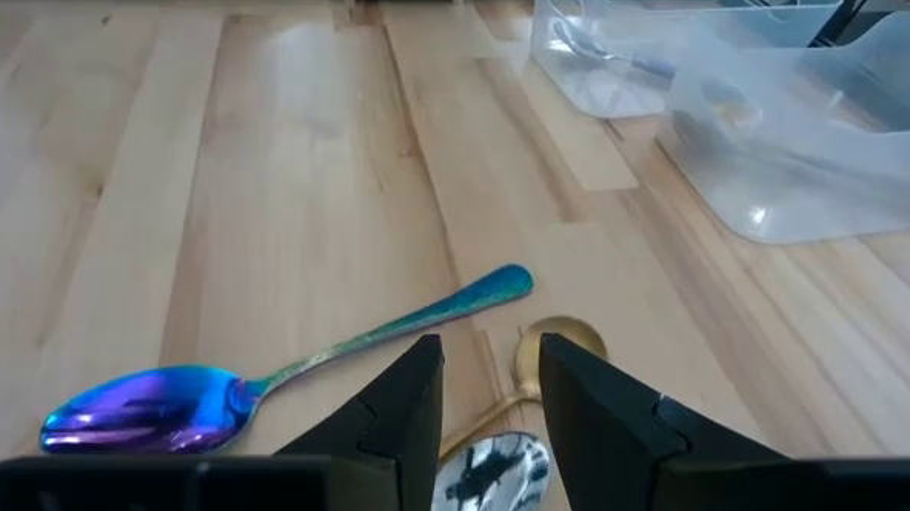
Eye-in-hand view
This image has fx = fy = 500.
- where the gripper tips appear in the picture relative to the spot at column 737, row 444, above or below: Above.
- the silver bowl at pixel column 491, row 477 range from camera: 0.182 m.
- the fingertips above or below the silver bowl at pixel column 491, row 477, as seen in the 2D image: Above.
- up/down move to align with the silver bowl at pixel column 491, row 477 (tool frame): 0.081 m down.
